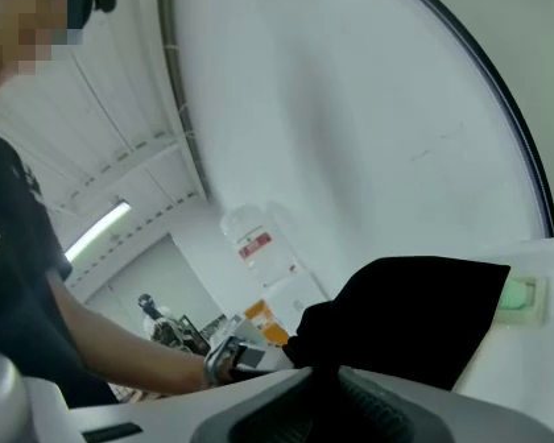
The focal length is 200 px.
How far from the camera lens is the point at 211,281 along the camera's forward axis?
353.9cm

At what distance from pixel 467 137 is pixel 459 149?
0.023 metres

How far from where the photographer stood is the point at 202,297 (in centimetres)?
358.6

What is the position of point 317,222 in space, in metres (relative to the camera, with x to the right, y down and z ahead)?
(0.151, 0.000, 0.759)

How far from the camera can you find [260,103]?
0.710 meters

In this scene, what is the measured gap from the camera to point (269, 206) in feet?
3.845

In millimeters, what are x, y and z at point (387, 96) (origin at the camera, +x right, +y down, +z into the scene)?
(177, -230, 302)

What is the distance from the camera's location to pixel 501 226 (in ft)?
0.621

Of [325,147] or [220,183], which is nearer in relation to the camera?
[325,147]

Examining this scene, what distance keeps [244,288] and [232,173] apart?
2516mm

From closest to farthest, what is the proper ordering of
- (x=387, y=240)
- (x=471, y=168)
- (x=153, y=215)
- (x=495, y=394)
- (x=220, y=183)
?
(x=495, y=394) < (x=471, y=168) < (x=387, y=240) < (x=220, y=183) < (x=153, y=215)

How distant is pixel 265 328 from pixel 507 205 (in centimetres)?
166.5

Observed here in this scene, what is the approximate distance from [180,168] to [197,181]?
335 millimetres

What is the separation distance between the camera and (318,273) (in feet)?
3.326

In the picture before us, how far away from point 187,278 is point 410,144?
4.020 metres

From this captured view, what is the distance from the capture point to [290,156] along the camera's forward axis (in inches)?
27.56

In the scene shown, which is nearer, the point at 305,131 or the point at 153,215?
the point at 305,131

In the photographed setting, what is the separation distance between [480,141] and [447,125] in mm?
56

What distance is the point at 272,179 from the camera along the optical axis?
3.130 ft

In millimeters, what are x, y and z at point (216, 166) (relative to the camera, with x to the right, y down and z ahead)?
(-583, -532, 2000)

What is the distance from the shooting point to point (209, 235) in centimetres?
374.6

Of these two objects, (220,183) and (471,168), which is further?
(220,183)

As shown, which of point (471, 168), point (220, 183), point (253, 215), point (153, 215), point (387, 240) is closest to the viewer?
point (471, 168)
